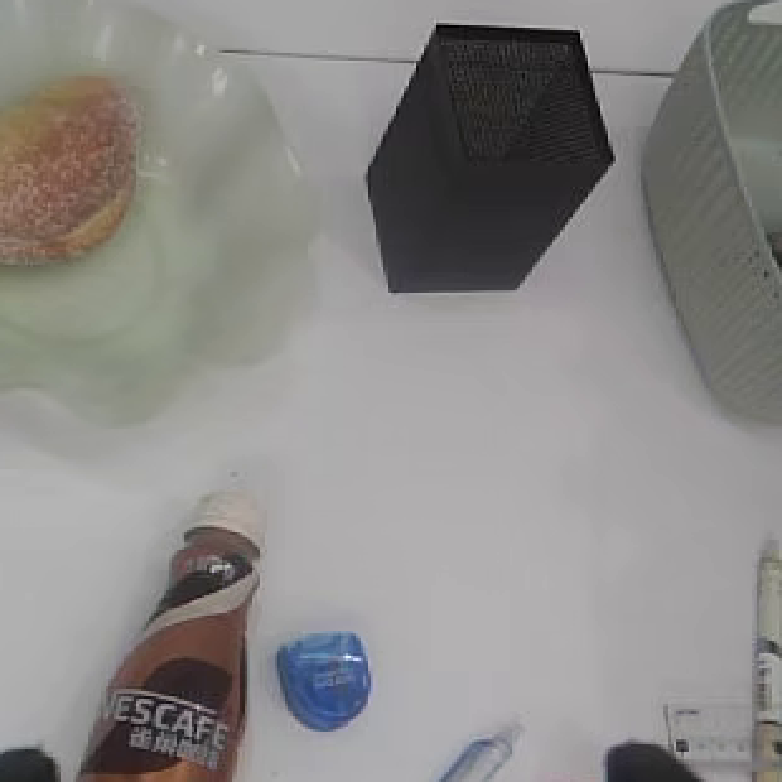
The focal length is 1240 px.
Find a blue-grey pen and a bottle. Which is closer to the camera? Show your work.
Blue-grey pen: pixel (485, 758), depth ≈ 53.5 cm
Bottle: pixel (165, 745), depth ≈ 45.5 cm
Compare the depths: 45.5 < 53.5
Closer: bottle
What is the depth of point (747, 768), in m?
0.568
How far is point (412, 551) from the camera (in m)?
0.571
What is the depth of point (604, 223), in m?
0.669
